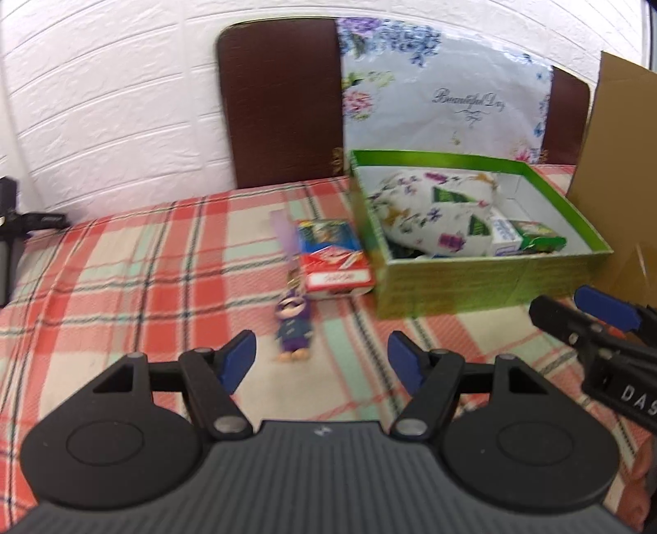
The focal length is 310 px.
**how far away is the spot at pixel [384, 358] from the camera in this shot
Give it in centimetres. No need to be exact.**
Looks like 22 cm.

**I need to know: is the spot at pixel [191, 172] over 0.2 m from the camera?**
yep

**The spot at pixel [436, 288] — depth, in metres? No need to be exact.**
Depth: 0.23 m.

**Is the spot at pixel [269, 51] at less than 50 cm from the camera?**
yep

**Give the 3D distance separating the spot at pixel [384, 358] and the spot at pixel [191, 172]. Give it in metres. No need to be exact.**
They're about 0.39 m apart.

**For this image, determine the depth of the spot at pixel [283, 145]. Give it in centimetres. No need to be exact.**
The camera is 42 cm from the spot at pixel [283, 145].

